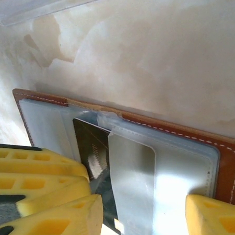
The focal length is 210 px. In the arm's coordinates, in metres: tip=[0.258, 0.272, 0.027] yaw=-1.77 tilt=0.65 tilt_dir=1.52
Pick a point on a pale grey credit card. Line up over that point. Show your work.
Pale grey credit card: at (130, 192)
Spot straight below the gripper: (156, 191)
Offset right in the image ≈ -0.015 m
Offset up in the image ≈ -0.010 m
Image right, in the arm's axes = (cos(yaw), sin(yaw)) = (cos(-1.77), sin(-1.77)) = (-0.198, -0.980)
Image up, in the arm's axes = (-sin(yaw), cos(yaw)) = (0.980, -0.198)
Move = offset right · image right + offset up · image up = -0.015 · (-0.198, -0.980) + (-0.010) · (0.980, -0.198) = (-0.007, 0.017) m
New position = tip + move = (0.258, 0.272) + (-0.007, 0.017) = (0.251, 0.289) m
Length of the move = √((-0.007)² + 0.017²) = 0.018 m
Already lined up (within 0.02 m)? 0.018 < 0.02, so yes
